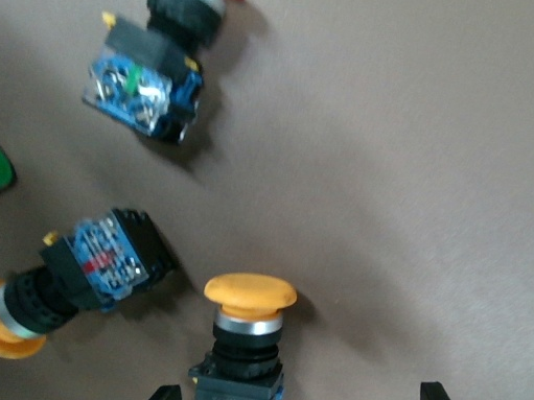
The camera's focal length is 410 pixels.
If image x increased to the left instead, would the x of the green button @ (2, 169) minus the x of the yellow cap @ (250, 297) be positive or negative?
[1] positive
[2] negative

1

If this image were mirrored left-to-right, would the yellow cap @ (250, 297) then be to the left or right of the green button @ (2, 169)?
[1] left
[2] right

1

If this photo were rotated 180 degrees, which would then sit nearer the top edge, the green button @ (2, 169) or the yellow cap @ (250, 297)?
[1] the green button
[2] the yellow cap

2

